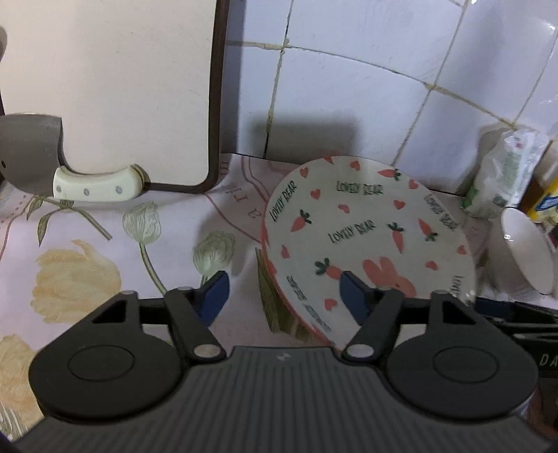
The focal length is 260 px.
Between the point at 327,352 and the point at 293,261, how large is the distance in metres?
0.138

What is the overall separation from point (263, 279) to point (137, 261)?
0.102 metres

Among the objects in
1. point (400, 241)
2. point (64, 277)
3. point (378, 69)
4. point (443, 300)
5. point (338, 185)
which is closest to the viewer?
point (443, 300)

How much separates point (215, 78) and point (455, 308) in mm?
198

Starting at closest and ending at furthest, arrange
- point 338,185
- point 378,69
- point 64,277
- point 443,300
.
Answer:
point 443,300, point 64,277, point 378,69, point 338,185

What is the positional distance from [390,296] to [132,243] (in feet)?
0.634

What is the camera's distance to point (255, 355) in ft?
0.193

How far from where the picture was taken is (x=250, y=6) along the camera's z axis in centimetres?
16.1

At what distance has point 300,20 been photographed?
0.171 m

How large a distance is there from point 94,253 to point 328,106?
252 millimetres

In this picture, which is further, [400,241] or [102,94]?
[400,241]

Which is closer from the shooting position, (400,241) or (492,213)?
(400,241)

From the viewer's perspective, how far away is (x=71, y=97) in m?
0.157

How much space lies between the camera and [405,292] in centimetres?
19.9

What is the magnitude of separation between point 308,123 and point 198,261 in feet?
0.554

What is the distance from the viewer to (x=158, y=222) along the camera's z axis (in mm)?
207

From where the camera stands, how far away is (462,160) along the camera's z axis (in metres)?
0.278

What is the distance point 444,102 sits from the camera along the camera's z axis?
0.220 metres

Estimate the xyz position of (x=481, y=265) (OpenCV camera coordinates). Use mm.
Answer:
(240, 61, 241)

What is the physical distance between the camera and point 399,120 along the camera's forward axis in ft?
0.804

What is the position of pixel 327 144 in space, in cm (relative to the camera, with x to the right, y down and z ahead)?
(5.0, -7.6, 27.3)

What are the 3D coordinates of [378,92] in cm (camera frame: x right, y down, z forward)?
(9.4, -11.9, 22.2)

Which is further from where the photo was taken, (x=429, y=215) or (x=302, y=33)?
(x=429, y=215)
